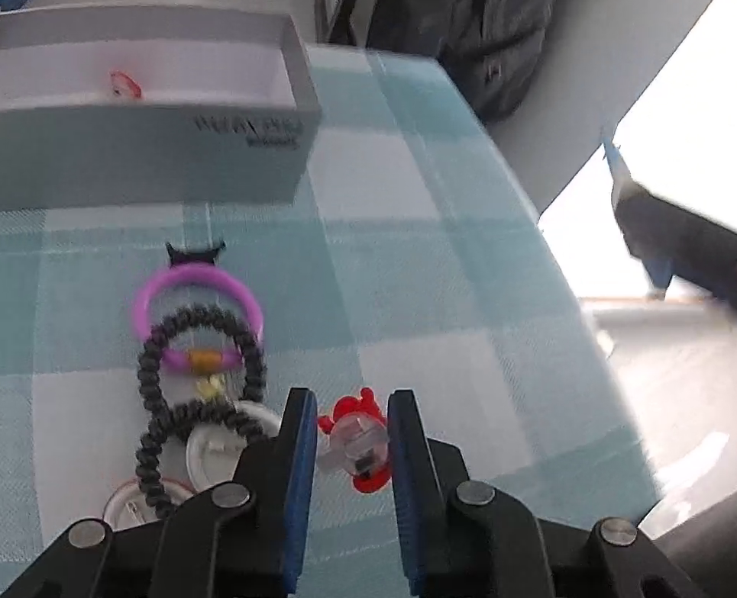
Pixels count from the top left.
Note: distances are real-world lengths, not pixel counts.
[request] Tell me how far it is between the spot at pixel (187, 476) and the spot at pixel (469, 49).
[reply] Roughly 19.5 in.
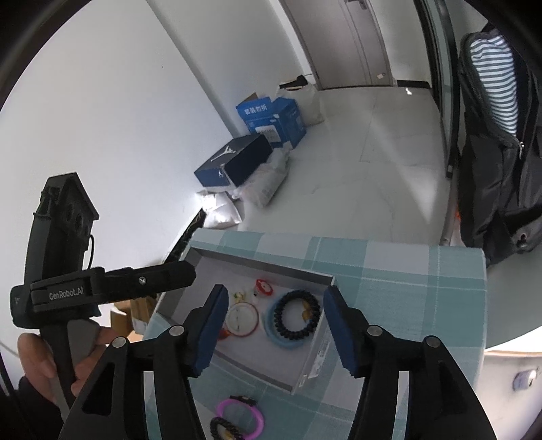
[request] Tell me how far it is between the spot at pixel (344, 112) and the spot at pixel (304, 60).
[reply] Roughly 38.1 in.
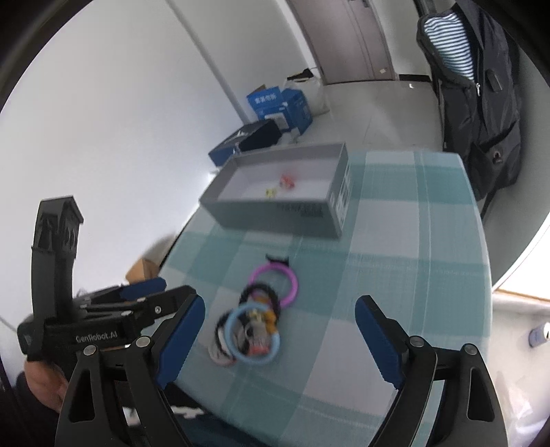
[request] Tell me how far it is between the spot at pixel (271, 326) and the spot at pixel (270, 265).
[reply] Roughly 2.7 in.
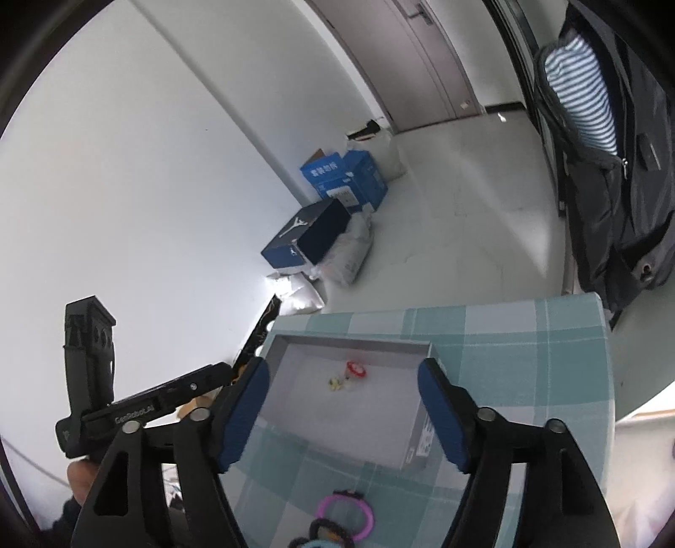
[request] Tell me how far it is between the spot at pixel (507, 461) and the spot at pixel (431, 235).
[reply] Roughly 40.7 in.
